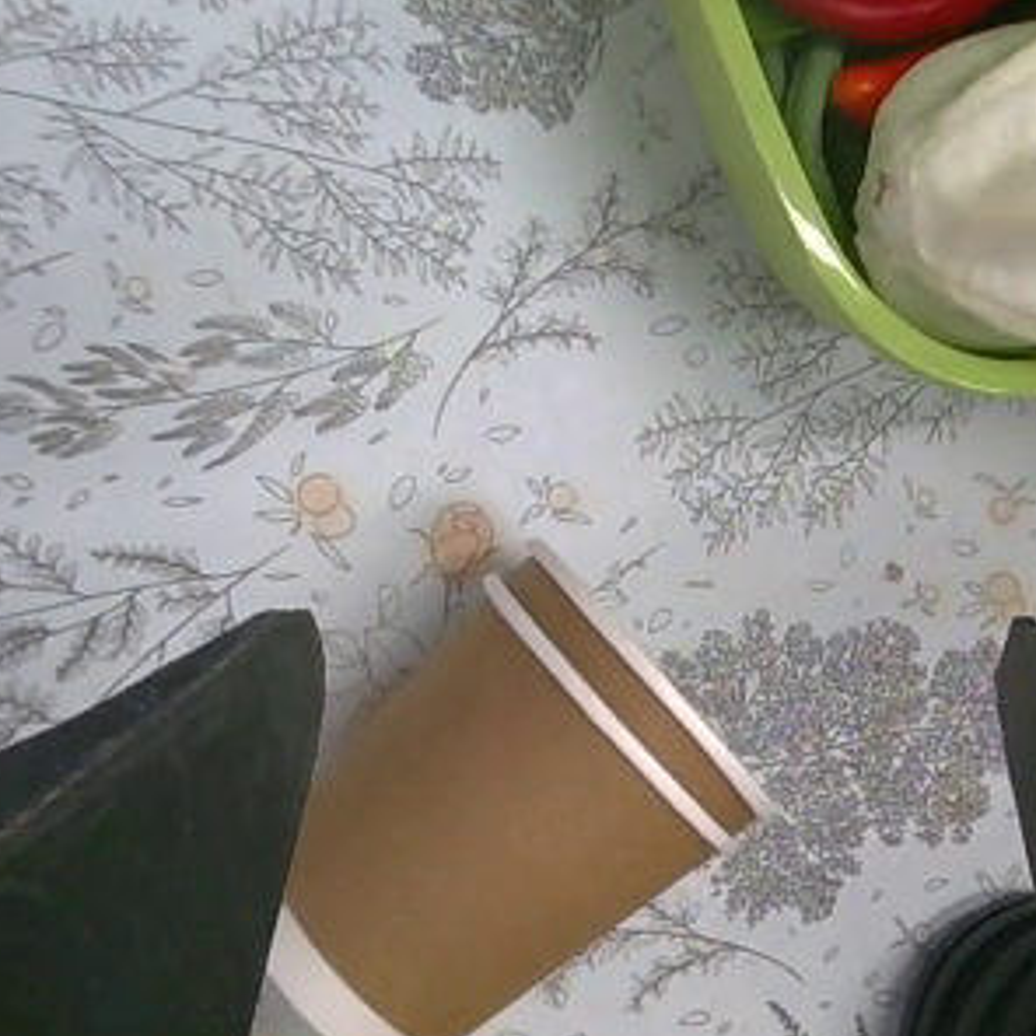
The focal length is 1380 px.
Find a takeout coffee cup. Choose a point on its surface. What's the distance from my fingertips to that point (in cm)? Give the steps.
Where the fingertips would meet: pixel (660, 651), depth: about 14.9 cm
Takeout coffee cup: pixel (533, 785), depth: about 29.0 cm
Forward = object depth - fingertip depth = 29.0 - 14.9 = 14.1 cm
Right of the fingertips: about -2.8 cm
Down from the fingertips: about 4.6 cm
Straight-line distance = sqrt(forward^2 + right^2 + down^2) = sqrt(14.1^2 + (-2.8)^2 + 4.6^2) = 15.1 cm
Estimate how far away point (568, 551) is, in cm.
37.4
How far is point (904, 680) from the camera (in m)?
0.41
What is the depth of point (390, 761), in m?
0.30
